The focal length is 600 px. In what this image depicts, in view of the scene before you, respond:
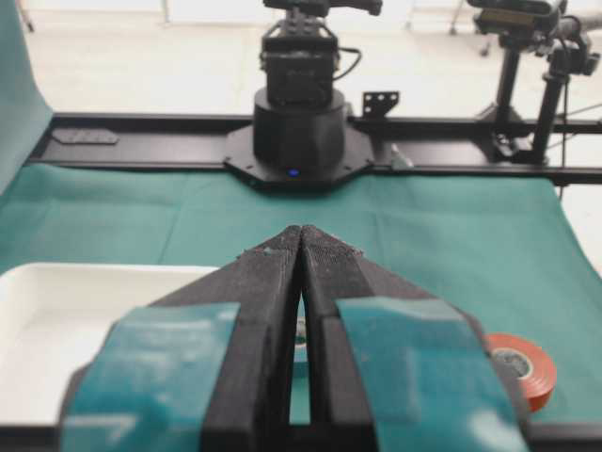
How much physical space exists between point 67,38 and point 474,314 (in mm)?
3958

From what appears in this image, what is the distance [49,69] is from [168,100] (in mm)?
832

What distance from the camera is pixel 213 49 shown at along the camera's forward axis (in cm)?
353.2

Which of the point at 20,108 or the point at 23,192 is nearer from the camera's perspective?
the point at 23,192

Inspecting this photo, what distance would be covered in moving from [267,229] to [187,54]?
2.948m

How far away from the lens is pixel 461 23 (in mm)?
3860

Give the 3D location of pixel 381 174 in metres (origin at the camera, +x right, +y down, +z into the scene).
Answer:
(0.121, -0.065, 0.826)

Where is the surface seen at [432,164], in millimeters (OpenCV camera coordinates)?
(198, -82, 856)

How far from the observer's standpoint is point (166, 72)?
316.4cm

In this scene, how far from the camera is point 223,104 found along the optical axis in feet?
9.148

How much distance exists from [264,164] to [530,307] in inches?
27.54

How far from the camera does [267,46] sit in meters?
0.715

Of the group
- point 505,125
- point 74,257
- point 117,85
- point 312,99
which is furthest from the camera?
point 117,85

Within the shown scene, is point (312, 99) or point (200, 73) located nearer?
point (312, 99)

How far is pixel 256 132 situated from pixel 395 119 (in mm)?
269

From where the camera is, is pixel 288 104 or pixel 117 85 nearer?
pixel 288 104

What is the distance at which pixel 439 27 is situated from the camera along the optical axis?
388.1cm

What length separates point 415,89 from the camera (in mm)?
2909

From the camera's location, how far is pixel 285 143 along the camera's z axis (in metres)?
0.764

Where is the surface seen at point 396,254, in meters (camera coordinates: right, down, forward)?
(0.114, 0.037, 0.665)

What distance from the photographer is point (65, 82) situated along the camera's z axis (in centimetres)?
299.9

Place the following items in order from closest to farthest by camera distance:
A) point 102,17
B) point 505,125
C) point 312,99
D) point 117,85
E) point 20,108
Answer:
1. point 312,99
2. point 20,108
3. point 505,125
4. point 117,85
5. point 102,17

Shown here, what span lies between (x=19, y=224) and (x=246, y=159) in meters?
0.292
